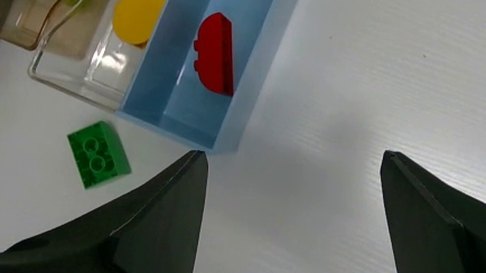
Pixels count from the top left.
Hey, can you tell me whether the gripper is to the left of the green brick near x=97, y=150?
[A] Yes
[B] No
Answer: [B] No
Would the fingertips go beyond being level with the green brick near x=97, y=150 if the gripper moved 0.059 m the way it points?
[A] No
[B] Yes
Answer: [A] No
